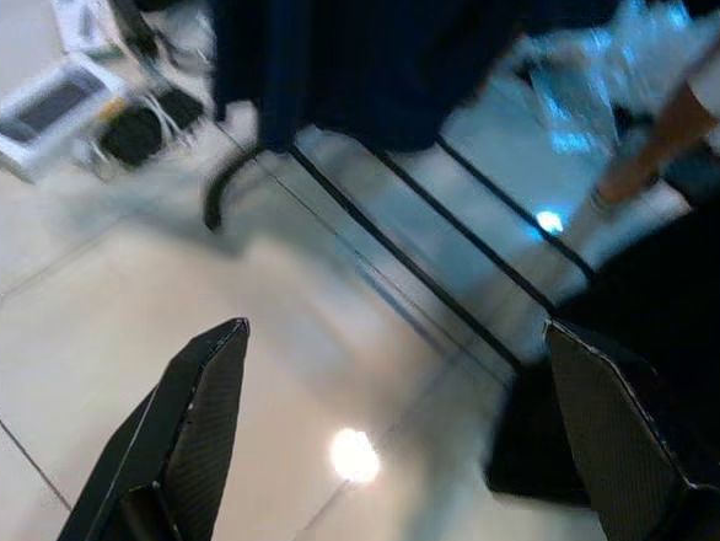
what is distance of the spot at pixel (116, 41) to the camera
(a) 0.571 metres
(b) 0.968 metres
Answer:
(b) 0.968 metres
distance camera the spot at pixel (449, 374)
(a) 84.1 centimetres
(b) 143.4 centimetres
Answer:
(a) 84.1 centimetres
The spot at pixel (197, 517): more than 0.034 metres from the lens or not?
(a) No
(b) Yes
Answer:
(b) Yes
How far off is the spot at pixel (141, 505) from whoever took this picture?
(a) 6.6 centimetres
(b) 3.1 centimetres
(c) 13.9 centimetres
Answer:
(a) 6.6 centimetres
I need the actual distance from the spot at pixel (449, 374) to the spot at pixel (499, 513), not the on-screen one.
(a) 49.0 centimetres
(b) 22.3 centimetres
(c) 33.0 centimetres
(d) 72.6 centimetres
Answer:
(b) 22.3 centimetres
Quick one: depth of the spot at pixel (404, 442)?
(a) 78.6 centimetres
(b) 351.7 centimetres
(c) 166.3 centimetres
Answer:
(a) 78.6 centimetres
